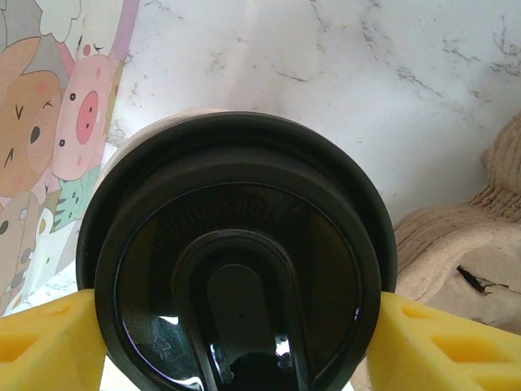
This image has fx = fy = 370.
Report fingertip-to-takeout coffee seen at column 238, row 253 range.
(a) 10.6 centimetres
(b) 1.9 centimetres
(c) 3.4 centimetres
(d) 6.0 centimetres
b
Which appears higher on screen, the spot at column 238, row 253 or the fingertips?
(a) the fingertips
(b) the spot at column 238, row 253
b
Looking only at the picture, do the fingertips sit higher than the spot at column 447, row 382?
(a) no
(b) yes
b
